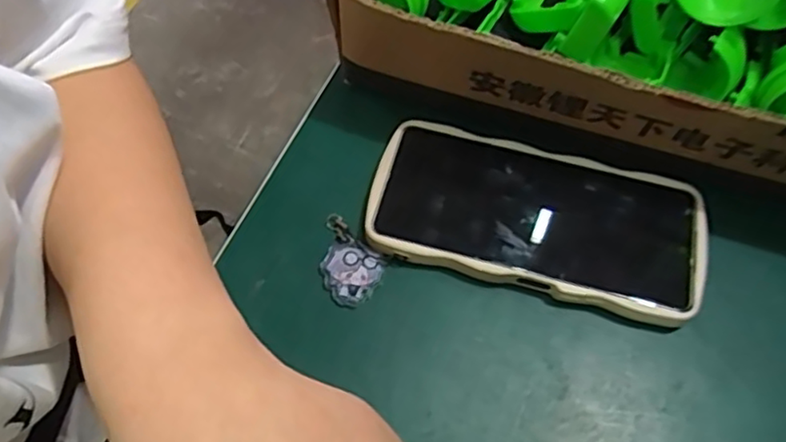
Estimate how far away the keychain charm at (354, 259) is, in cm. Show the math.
Opposite edges: (326, 224), (382, 277)
Actual size parallel to the image plane ≈ 3.9 cm
Size in the image = √((382 - 326)² + (277 - 224)²) = 77 px
Focal length ≈ 650 px
Depth = focal length · actual size / size in the image = 650 · 3.9 / 77 = 32.9 cm
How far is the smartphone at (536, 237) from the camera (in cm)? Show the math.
Opposite edges: (372, 177), (708, 264)
Actual size parallel to the image plane ≈ 17.9 cm
Size in the image = √((708 - 372)² + (264 - 177)²) = 347 px
Depth = focal length · actual size / size in the image = 650 · 17.9 / 347 = 33.5 cm
